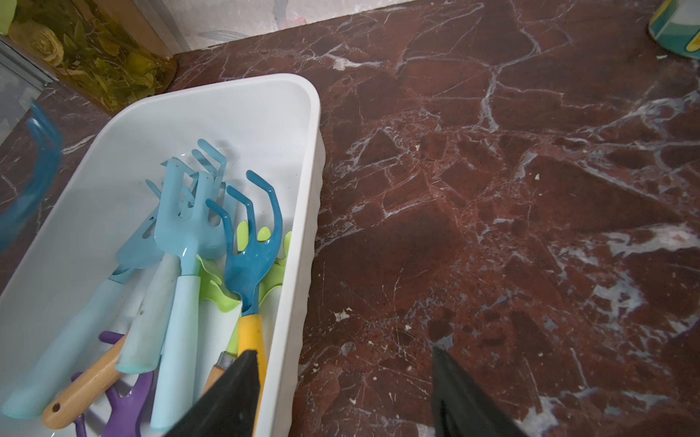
Prompt: sideways offset the yellow handle located at (x=251, y=342) vs gripper
Answer in centimeters. Use signs: + is left.
Response: 6.7

Prompt: How far does the hand have to reach forward to get level with the yellow handle located at (x=251, y=342) in centimeters?
Response: 6.0

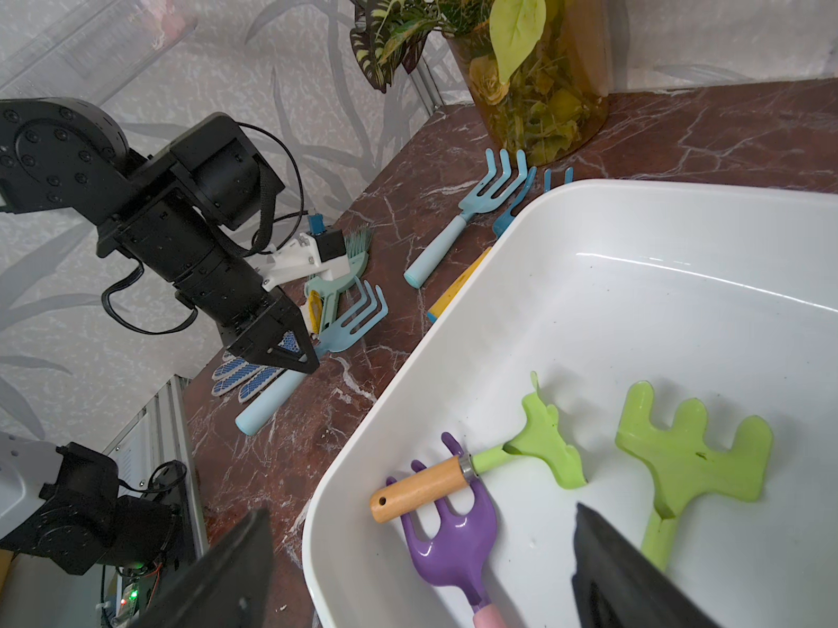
Prompt: sideways offset the wooden handle located at (x=438, y=481) vs gripper
Answer in centimeters. Use signs: + is left.
Response: -1.4

Prompt: How far does the hand have to reach forward to get level with the light blue hand rake located at (x=480, y=201) in centimeters?
Response: 41.9

